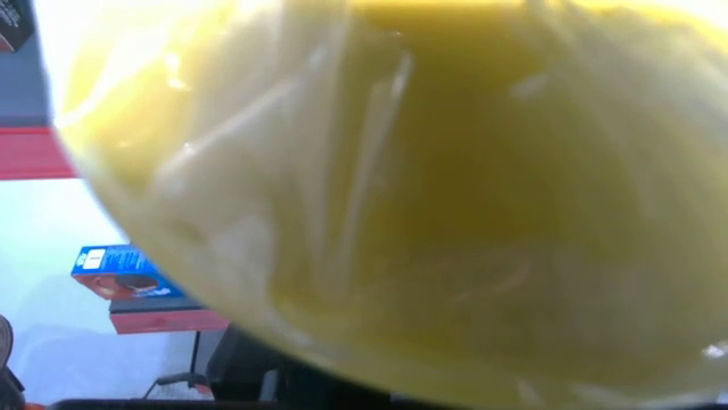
> From where this photo was taken, how far away is the surface at (34, 55)?
[A] 14 cm [B] 30 cm
B
